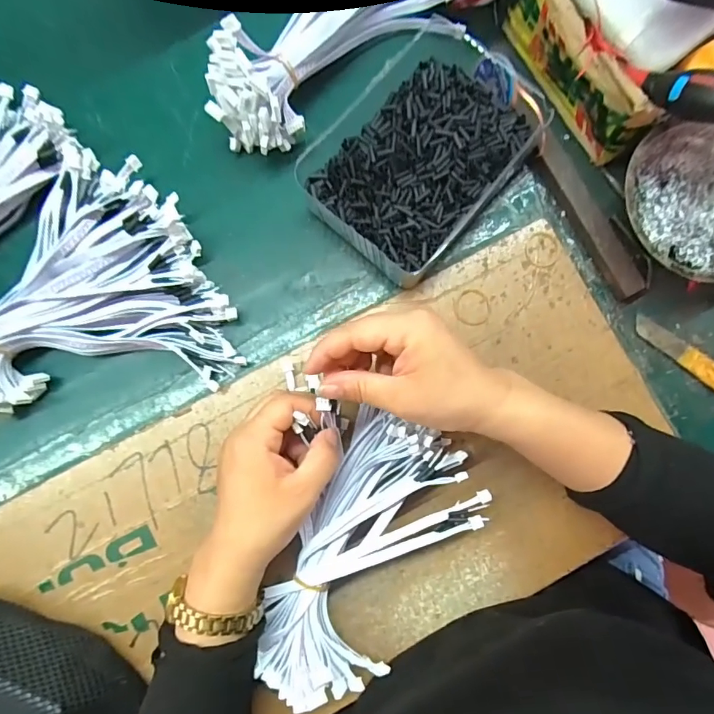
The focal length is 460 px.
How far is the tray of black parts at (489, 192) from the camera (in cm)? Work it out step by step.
Edge pixels: (497, 55), (338, 237)
True span ≈ 19.6 cm
Span in the image = √((497 - 338)² + (237 - 55)²) = 242 px
Depth = focal length × true span / span in the image = 460 × 19.6 / 242 = 37.3 cm
